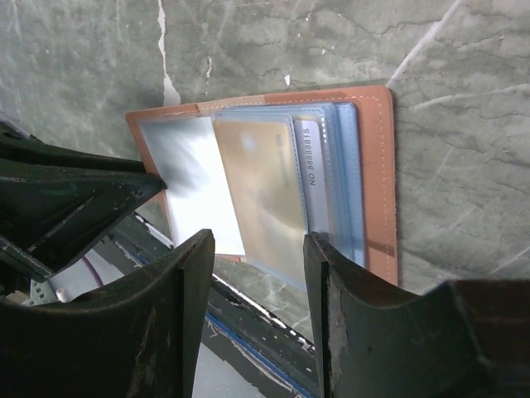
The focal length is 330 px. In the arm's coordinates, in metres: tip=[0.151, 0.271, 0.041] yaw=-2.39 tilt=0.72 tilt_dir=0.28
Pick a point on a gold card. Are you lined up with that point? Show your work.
Gold card: at (260, 162)
Where the gripper would land if it went straight down: (284, 217)
Error right in the picture ≈ -0.014 m
Error up in the picture ≈ 0.026 m
Picture right, in the arm's axes = (cos(yaw), sin(yaw)) = (cos(-2.39), sin(-2.39)) = (-0.731, -0.683)
Picture up, in the arm's axes = (-sin(yaw), cos(yaw)) = (0.683, -0.731)
Move = error right × picture right + error up × picture up = -0.014 × (-0.731, -0.683) + 0.026 × (0.683, -0.731) = (0.028, -0.009) m
Goal = tip + move = (0.151, 0.271) + (0.028, -0.009) = (0.179, 0.262) m
Length of the move = √(0.028² + (-0.009)²) = 0.029 m
Lined up (within 0.02 m)? 0.029 ≥ 0.02, so no
